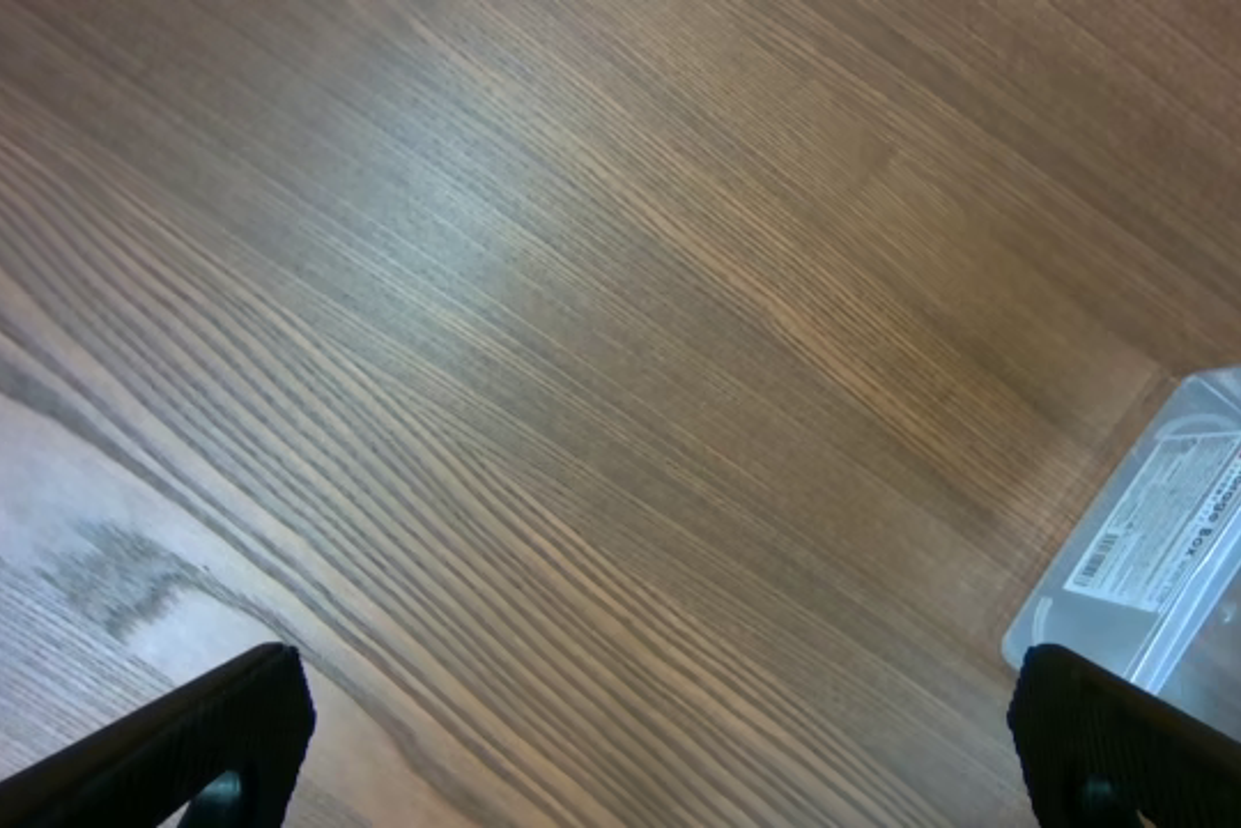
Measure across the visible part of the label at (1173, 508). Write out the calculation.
Physical size ≈ 7.7 cm
Opposite edges: (1113, 601), (1223, 434)
Size in pixels = √((1223 - 1113)² + (601 - 434)²) = 200 px
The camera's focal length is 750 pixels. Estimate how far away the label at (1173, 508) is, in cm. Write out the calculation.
Depth = focal length × physical size / size in pixels = 750 × 7.7 / 200 = 28.9 cm
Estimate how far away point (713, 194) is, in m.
0.328
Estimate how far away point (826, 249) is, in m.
0.331
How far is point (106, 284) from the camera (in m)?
0.309
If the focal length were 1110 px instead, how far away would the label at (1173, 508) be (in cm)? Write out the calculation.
Depth = focal length × physical size / size in pixels = 1110 × 7.7 / 200 = 42.7 cm
